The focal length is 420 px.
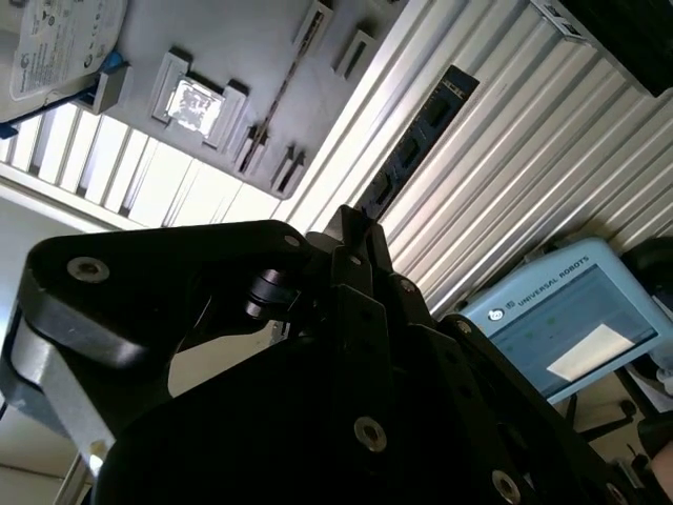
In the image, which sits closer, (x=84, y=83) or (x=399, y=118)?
(x=84, y=83)

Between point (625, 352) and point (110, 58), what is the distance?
603 mm

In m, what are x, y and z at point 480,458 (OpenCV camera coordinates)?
(0.023, 0.033, 0.066)

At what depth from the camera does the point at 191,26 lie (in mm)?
303

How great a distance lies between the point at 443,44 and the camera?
12.66 inches

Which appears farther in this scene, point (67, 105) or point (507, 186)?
point (507, 186)

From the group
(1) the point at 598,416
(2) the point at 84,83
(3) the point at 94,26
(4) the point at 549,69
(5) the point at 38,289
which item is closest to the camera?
(5) the point at 38,289

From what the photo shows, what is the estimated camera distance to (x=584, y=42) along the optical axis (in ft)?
1.020

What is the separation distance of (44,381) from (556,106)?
0.397 m

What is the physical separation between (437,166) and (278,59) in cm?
16.6

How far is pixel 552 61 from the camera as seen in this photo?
1.088 ft

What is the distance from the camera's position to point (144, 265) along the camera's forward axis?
7.9 cm

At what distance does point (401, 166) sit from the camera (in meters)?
0.146

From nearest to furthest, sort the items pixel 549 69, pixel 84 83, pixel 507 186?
pixel 84 83 < pixel 549 69 < pixel 507 186

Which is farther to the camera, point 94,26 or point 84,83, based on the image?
point 84,83

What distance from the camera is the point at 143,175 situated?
37.1cm

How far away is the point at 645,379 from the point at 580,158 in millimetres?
875

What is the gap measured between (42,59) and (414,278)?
0.357 m

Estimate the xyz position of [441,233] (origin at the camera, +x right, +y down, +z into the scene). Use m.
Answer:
(0.107, -0.019, 0.420)

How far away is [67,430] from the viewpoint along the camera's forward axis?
0.067m

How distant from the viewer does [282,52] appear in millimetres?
315

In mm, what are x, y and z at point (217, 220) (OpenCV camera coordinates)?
(-114, -30, 400)

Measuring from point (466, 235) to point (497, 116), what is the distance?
119mm
